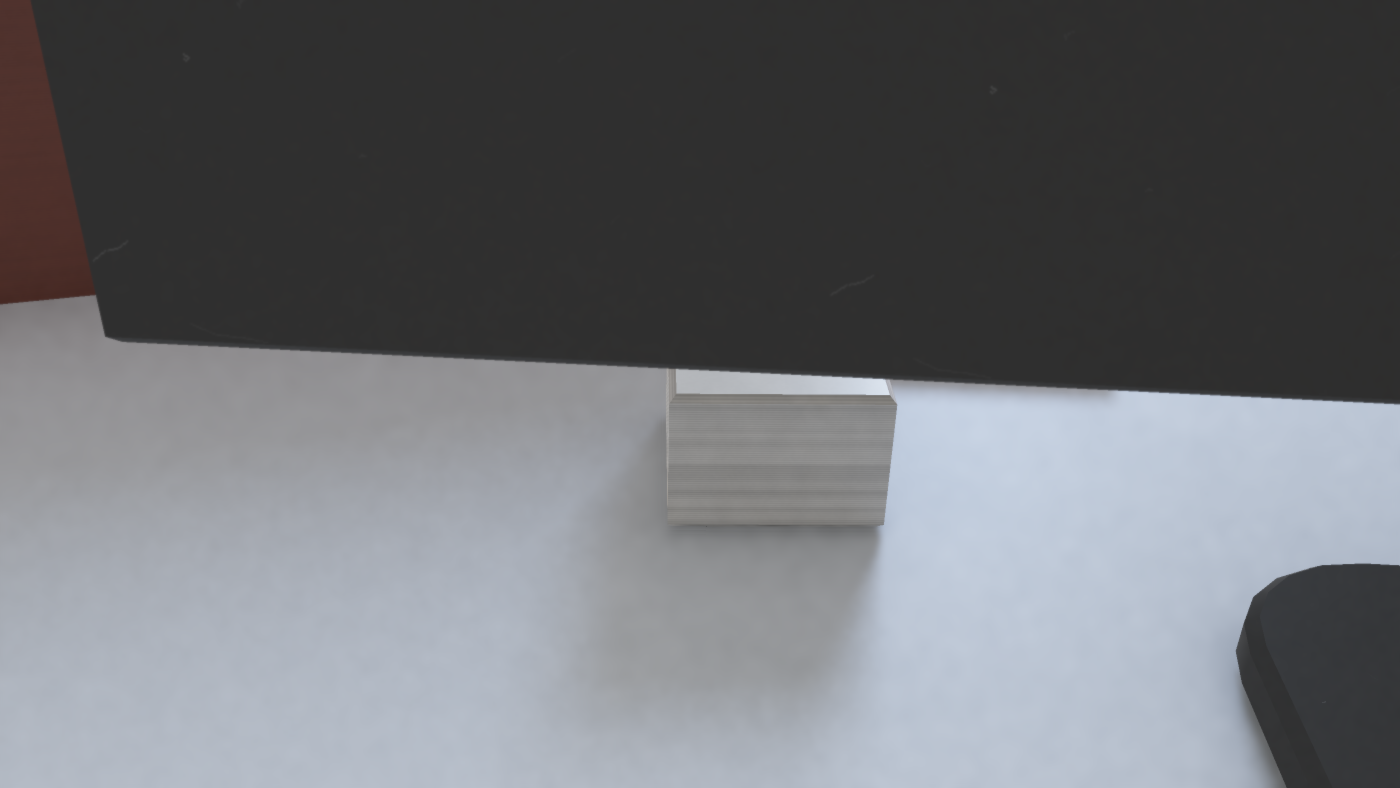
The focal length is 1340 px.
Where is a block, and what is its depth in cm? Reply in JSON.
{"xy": [777, 449], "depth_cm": 24.3}
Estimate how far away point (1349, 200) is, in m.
0.109
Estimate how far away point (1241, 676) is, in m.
0.216
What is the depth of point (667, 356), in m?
0.120
